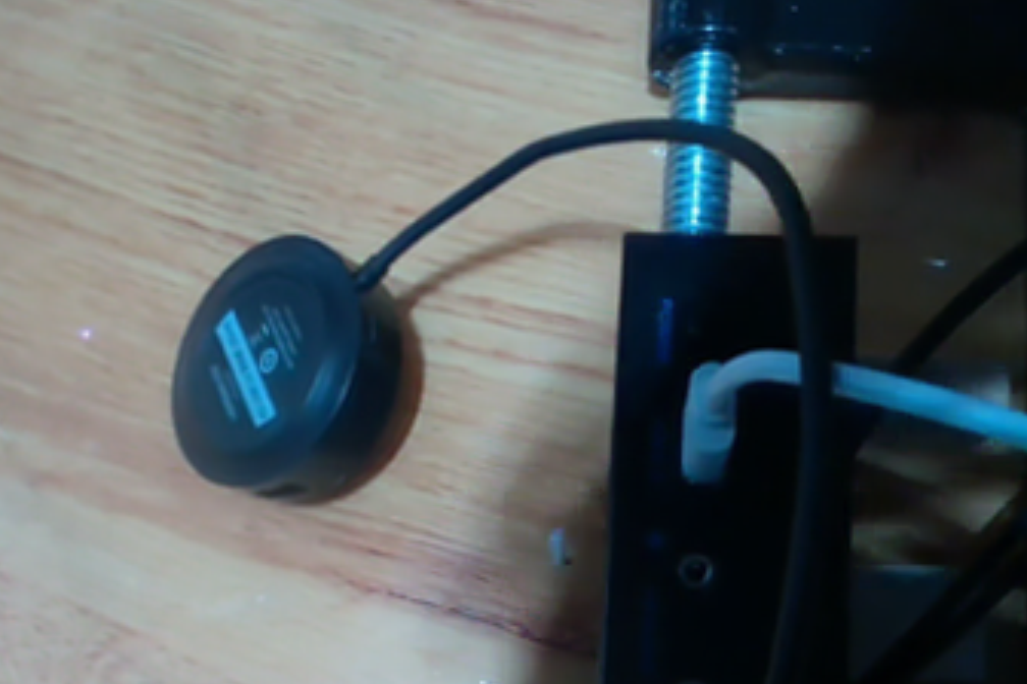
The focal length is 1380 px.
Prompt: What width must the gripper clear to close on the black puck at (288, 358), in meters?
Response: About 0.053 meters across.

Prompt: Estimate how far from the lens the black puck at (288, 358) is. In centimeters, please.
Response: Looks like 30.8 centimeters.

